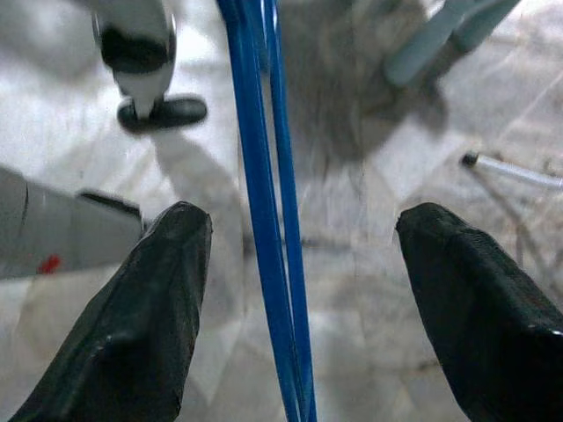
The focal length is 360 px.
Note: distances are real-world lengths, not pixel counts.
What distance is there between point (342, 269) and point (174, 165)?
0.444m

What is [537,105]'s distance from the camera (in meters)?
0.957

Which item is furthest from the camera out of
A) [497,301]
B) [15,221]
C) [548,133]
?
[548,133]

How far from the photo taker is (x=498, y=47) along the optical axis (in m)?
0.956

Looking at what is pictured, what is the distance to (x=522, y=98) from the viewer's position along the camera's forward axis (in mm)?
952

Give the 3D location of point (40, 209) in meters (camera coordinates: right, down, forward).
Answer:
(-0.184, 0.002, 0.271)

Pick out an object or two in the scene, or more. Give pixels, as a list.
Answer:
- blue hanger (263,201)

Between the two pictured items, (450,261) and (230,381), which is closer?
(450,261)

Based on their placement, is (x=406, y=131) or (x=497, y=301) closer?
(x=497, y=301)

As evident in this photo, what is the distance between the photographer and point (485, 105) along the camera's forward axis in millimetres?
931

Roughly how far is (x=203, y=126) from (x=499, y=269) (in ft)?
2.569

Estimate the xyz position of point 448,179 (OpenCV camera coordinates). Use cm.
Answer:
(41.7, -6.9, 88.8)

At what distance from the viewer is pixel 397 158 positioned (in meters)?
0.873

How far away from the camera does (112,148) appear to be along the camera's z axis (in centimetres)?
75.9

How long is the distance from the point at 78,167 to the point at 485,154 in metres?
0.968

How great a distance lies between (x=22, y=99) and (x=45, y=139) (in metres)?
0.100

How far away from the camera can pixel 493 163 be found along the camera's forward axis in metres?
0.866

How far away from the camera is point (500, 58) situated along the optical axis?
0.954 metres
